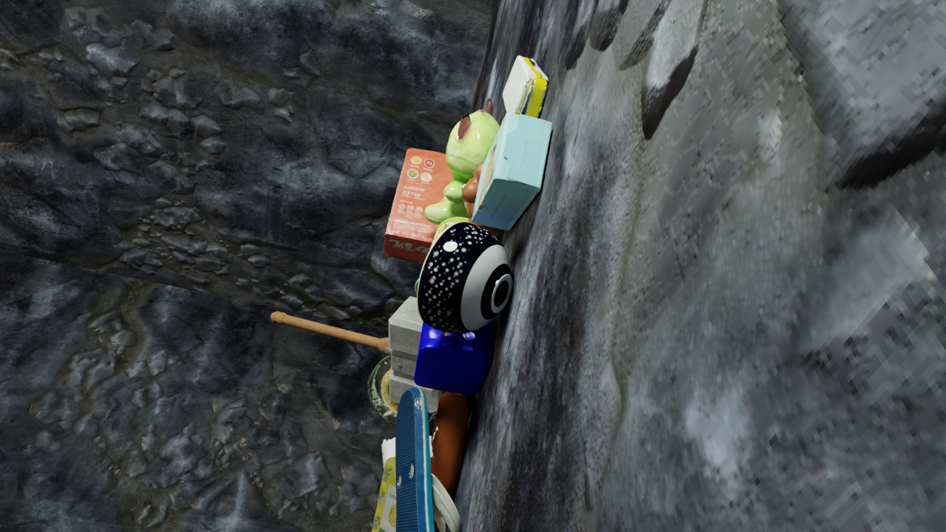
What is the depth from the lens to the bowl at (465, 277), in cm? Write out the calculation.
Opposite edges: (465, 222), (465, 333)
Real size across the line of sight: about 11.7 cm
Size in pixels = 333 - 222 = 111 px
Focal length: about 680 px
Depth = focal length * real size / size in pixels = 680 * 11.7 / 111 = 71.7 cm
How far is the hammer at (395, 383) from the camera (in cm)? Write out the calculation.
Opposite edges: (271, 320), (421, 320)
Real size across the line of sight: about 24.3 cm
Size in pixels = 421 - 271 = 150 px
Depth = focal length * real size / size in pixels = 680 * 24.3 / 150 = 110.2 cm
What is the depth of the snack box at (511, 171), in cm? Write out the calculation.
Opposite edges: (525, 115), (501, 230)
Real size across the line of sight: about 13.1 cm
Size in pixels = sqrt((525 - 501)^2 + (230 - 115)^2) = 117 px
Depth = focal length * real size / size in pixels = 680 * 13.1 / 117 = 76.1 cm
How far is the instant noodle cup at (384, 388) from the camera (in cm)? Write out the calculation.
Opposite edges: (369, 375), (434, 423)
Real size across the line of sight: about 14.4 cm
Size in pixels = sqrt((434 - 369)^2 + (423 - 375)^2) = 81 px
Depth = focal length * real size / size in pixels = 680 * 14.4 / 81 = 120.9 cm
